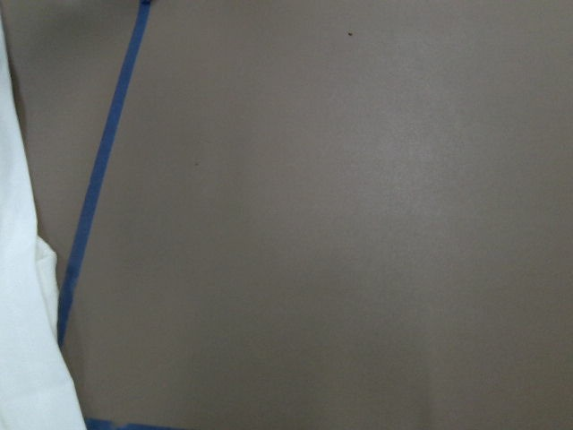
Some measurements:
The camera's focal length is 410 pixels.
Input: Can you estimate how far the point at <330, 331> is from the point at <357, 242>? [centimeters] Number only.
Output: 6.5
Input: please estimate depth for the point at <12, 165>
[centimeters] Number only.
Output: 32.2
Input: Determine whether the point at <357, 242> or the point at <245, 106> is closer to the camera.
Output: point at <357, 242>
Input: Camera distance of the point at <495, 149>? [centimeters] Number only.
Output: 31.7
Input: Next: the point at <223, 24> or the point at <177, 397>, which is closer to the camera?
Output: point at <177, 397>
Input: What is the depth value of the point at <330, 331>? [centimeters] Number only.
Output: 26.9
